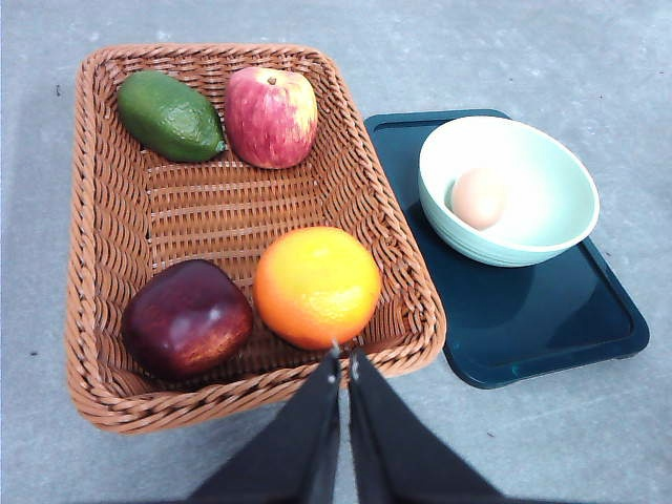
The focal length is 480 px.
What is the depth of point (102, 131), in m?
0.330
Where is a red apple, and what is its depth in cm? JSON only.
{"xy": [271, 105], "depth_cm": 33.6}
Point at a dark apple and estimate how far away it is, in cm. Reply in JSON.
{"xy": [187, 320], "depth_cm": 24.4}
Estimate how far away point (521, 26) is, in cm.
62.3
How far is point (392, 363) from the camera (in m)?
0.251
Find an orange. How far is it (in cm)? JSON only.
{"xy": [318, 277], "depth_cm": 26.6}
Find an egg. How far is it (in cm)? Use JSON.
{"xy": [479, 194], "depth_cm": 38.5}
